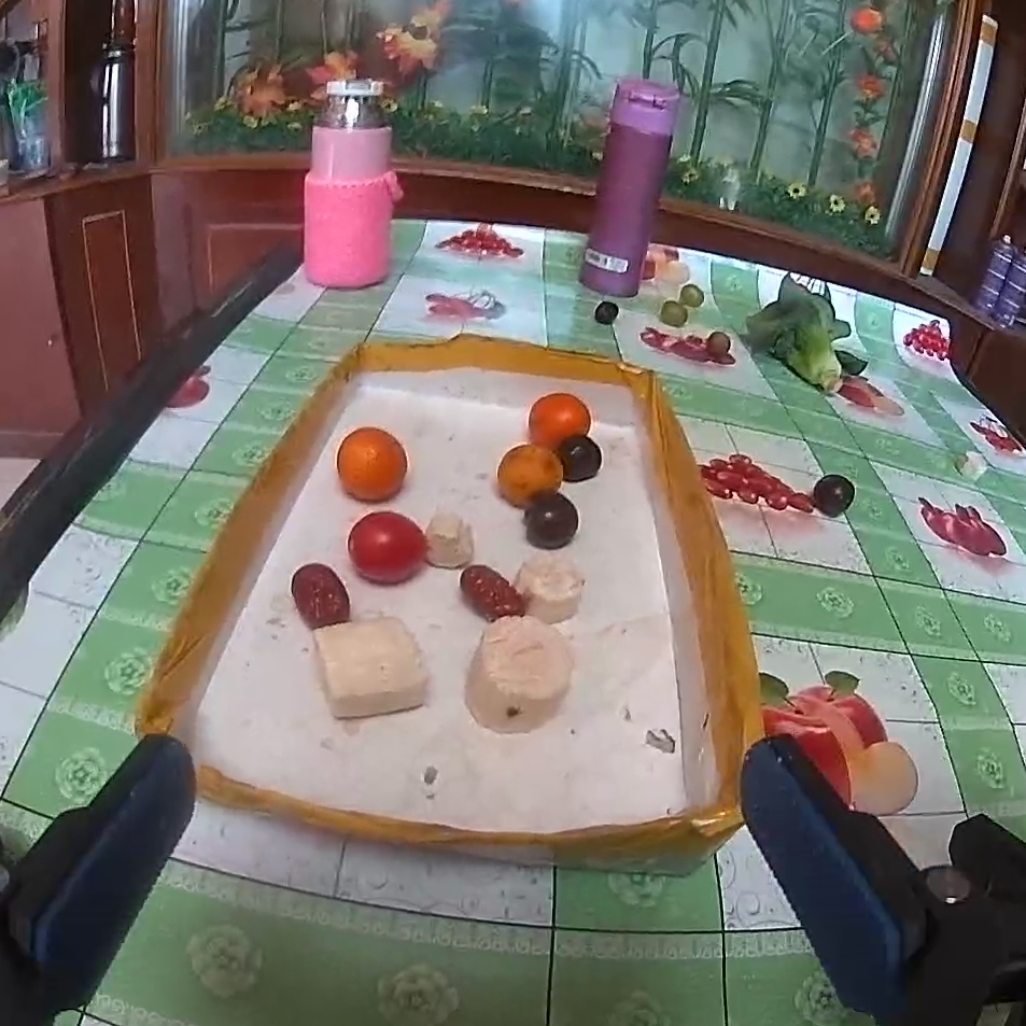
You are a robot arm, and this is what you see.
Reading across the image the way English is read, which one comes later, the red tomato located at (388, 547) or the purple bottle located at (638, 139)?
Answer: The purple bottle
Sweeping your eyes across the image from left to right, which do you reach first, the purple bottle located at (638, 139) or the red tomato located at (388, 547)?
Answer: The red tomato
